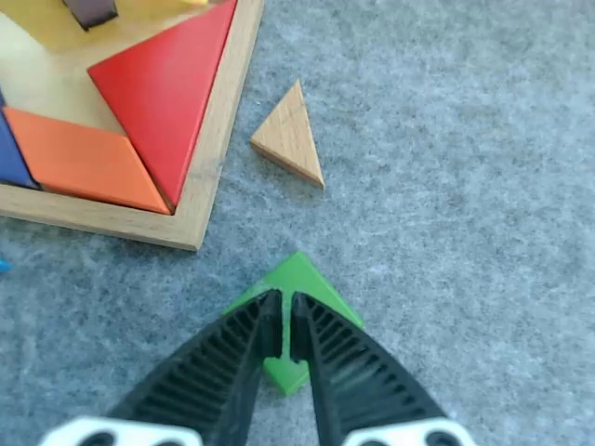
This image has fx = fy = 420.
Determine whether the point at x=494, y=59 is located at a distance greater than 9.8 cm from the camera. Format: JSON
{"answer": true}
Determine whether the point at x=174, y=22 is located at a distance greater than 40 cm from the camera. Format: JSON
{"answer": false}
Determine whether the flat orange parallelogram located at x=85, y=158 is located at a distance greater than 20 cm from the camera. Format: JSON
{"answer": false}
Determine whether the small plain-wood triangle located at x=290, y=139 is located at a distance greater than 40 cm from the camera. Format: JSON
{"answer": false}
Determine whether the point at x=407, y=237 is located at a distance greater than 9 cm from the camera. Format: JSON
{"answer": true}
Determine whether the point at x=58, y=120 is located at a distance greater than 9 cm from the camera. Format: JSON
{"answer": true}
